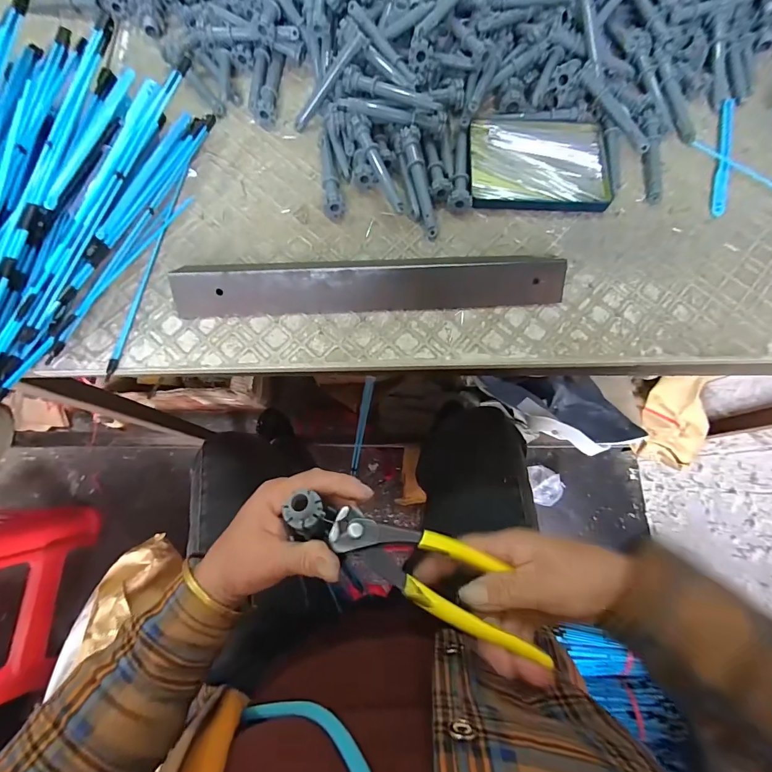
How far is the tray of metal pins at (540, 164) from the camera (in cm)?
36.2
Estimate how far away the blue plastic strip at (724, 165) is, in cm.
36.4
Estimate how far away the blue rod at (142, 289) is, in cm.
32.3
